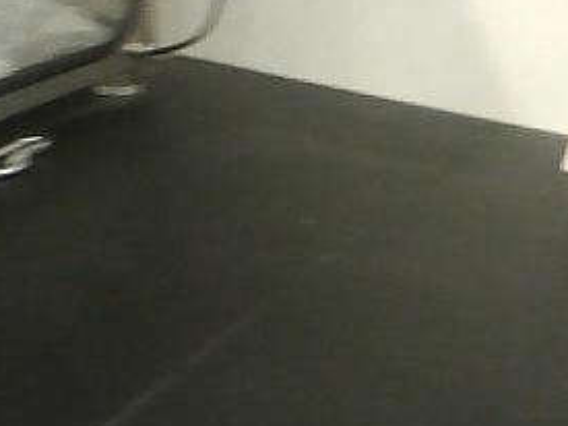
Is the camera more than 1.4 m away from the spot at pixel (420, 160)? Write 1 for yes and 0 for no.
0

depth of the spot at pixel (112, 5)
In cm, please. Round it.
Roughly 109 cm.

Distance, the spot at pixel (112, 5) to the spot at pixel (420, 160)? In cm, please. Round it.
Roughly 36 cm.

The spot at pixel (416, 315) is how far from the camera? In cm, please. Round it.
Roughly 72 cm.

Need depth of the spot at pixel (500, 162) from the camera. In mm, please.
Roughly 985 mm.

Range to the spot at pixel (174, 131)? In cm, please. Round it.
Roughly 105 cm.

